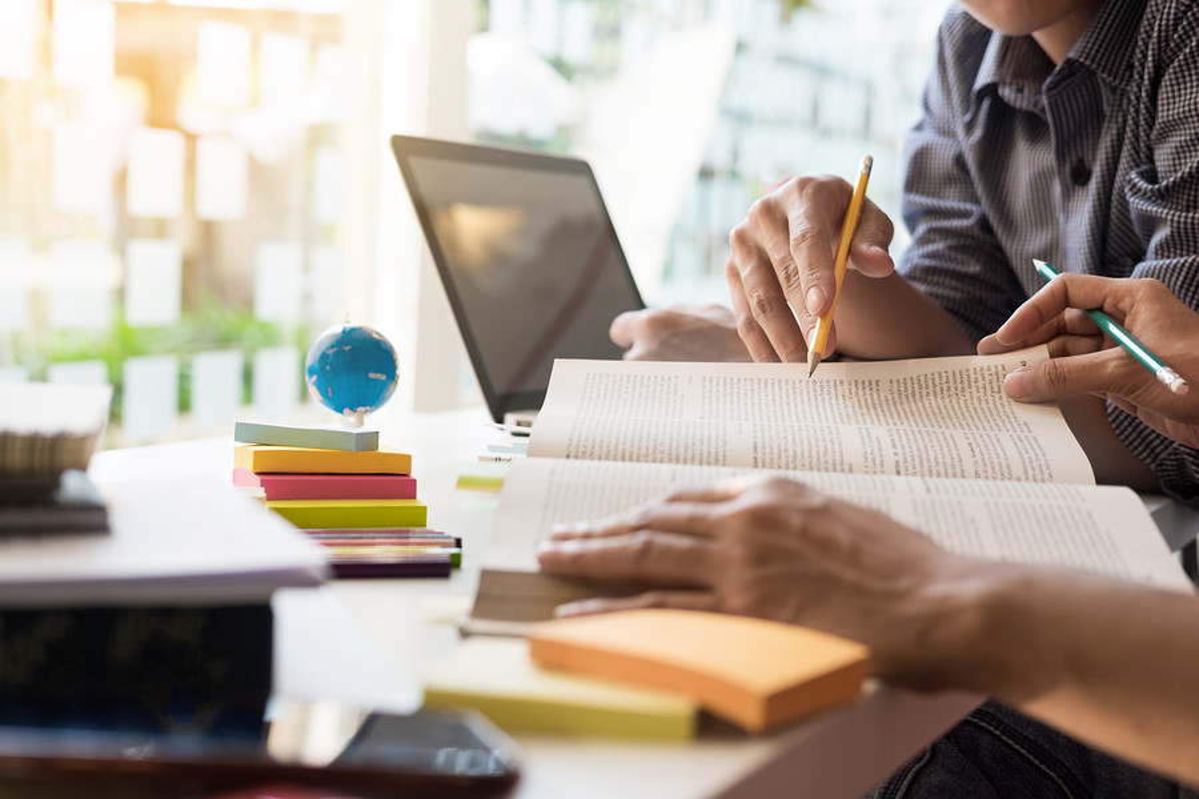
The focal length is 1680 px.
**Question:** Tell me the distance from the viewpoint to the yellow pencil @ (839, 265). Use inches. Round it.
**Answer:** Maybe 34 in.

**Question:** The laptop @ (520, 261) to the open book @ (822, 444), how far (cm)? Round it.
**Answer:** I get 40 cm.

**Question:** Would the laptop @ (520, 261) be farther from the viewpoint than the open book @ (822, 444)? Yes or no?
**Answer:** yes

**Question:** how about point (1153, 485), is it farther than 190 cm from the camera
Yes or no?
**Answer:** no

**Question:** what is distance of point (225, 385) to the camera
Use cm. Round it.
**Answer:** 158 cm.

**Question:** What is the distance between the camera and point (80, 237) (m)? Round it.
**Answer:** It's roughly 1.37 m from the lens.

